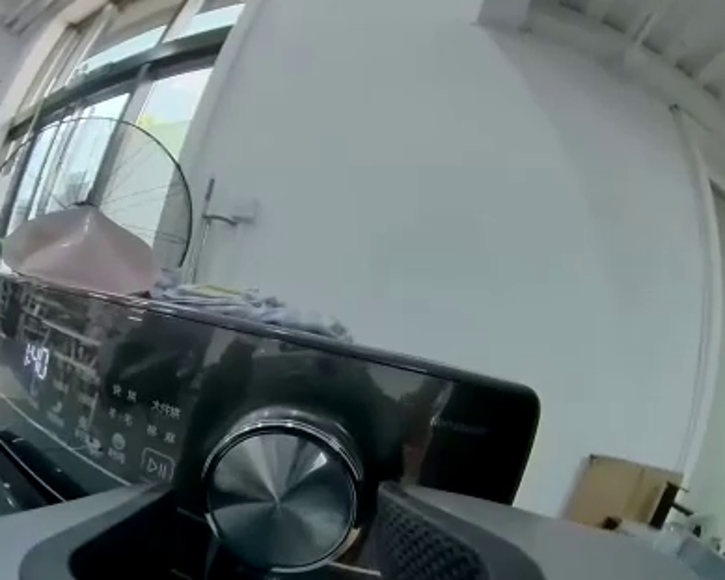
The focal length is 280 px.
- depth of point (425,144): 97 cm.
- the dial at (284,491) observed depth: 8 cm.
- distance camera to point (269,81): 102 cm.
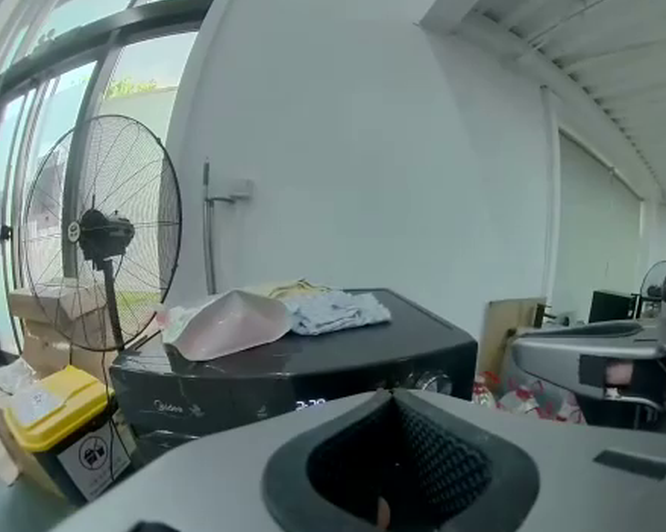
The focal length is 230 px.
- depth of the machine at (246,388): 27 cm.
- the dial at (427,381) observed depth: 29 cm.
- distance camera to point (245,346): 34 cm.
